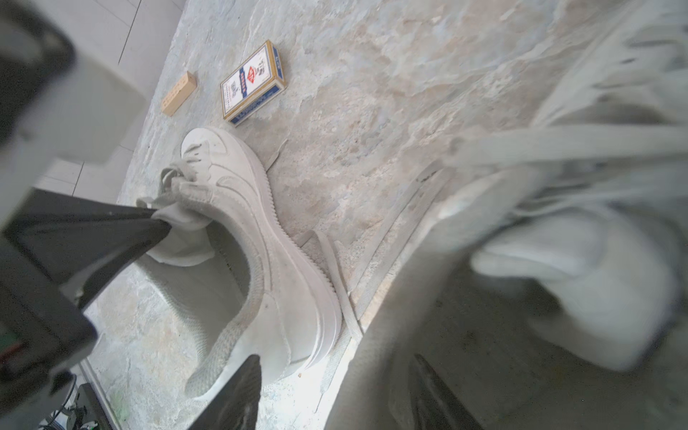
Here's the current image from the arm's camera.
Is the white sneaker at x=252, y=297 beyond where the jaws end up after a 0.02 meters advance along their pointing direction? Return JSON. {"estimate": true}
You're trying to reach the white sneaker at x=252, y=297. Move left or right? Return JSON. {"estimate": "left"}
